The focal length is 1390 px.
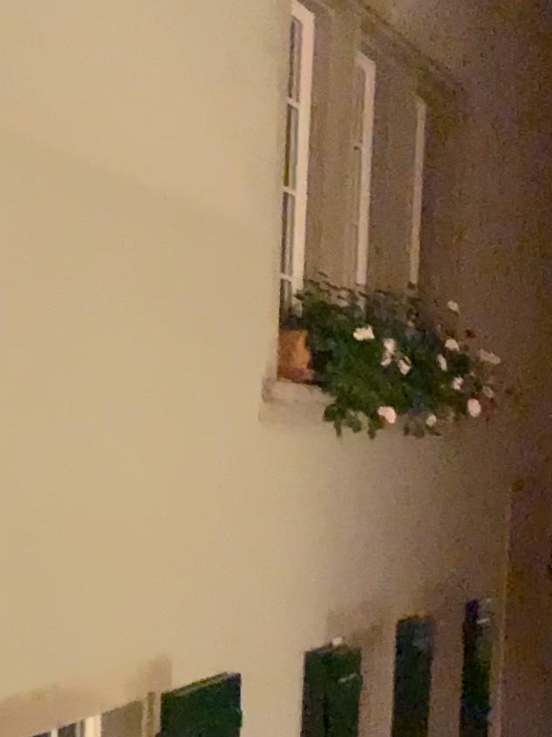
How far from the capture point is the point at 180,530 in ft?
14.9

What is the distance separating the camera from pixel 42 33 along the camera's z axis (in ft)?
12.3

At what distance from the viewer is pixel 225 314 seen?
4851 mm

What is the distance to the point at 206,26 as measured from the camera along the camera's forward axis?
4.70m

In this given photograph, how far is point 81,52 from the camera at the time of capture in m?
3.95

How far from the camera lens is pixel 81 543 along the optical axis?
13.1 ft

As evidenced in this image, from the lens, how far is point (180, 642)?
15.0ft

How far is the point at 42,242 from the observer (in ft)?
12.4
